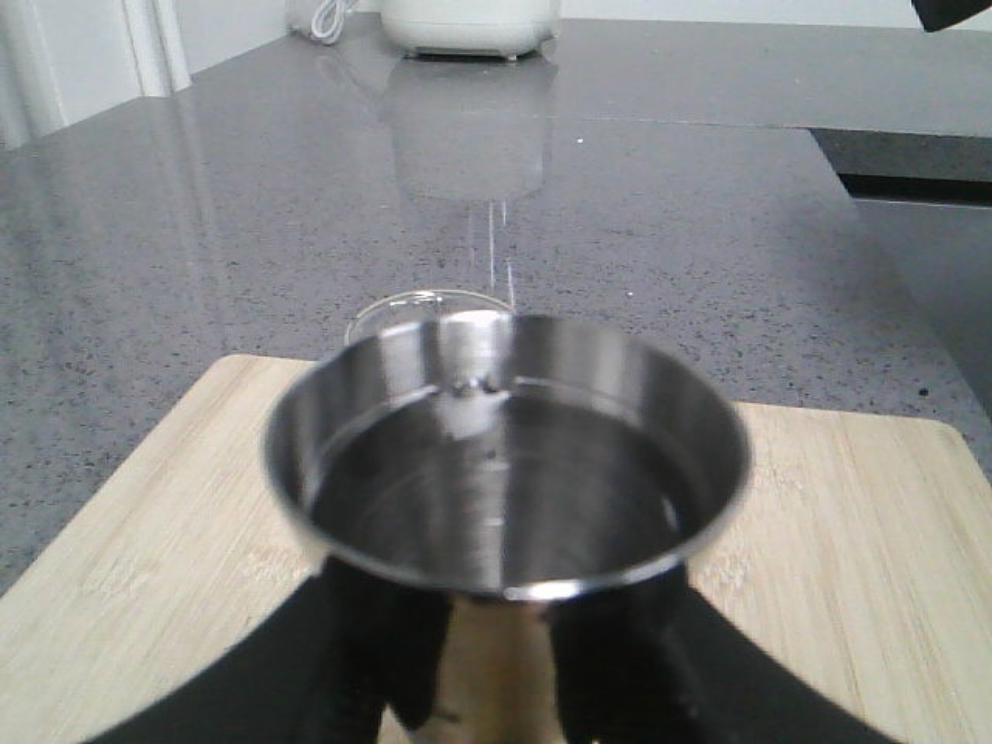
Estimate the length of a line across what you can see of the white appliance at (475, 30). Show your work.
Physical size ~ 20.9 cm
Endpoints: (385, 30), (558, 30)
Size in pixels = 558 - 385 = 173 px
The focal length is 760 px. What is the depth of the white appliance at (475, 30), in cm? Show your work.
Distance from the camera = focal length * physical size / size in pixels = 760 * 20.9 / 173 = 91.8 cm
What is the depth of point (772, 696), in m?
0.066
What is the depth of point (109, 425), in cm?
29.9
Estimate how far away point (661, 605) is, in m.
0.072
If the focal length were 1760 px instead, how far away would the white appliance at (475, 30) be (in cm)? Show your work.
Distance from the camera = focal length * physical size / size in pixels = 1760 * 20.9 / 173 = 212.6 cm
